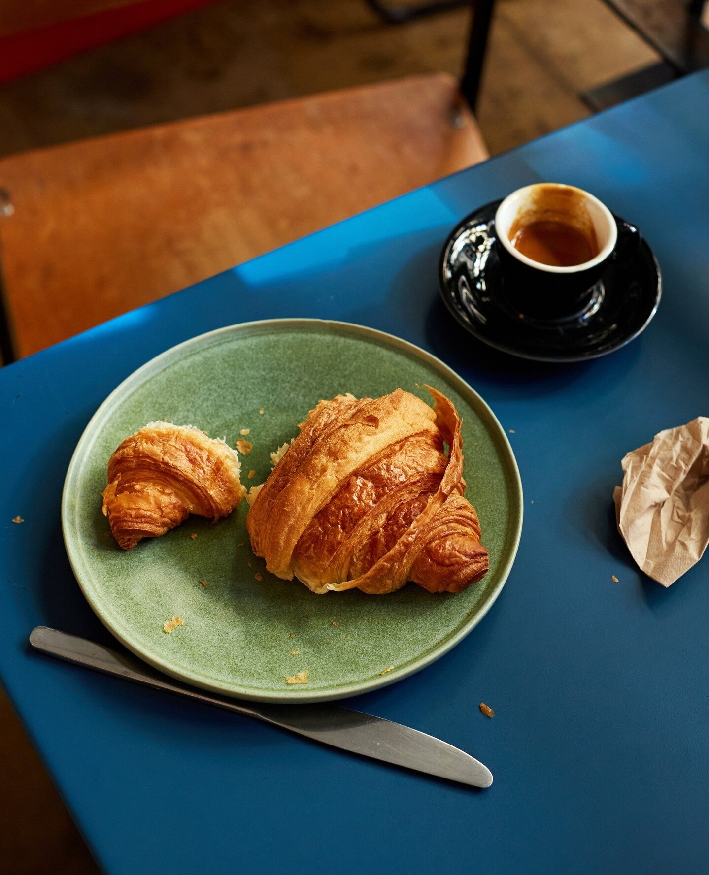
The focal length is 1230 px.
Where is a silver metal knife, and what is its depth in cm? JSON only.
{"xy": [286, 717], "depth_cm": 54.4}
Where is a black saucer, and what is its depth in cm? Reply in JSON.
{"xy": [542, 335], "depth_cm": 65.7}
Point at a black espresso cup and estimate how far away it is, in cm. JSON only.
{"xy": [551, 277], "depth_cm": 63.7}
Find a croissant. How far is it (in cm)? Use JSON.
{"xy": [370, 499], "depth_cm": 56.0}
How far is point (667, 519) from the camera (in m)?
0.60
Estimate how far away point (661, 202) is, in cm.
74.6
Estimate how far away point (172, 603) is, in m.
0.56
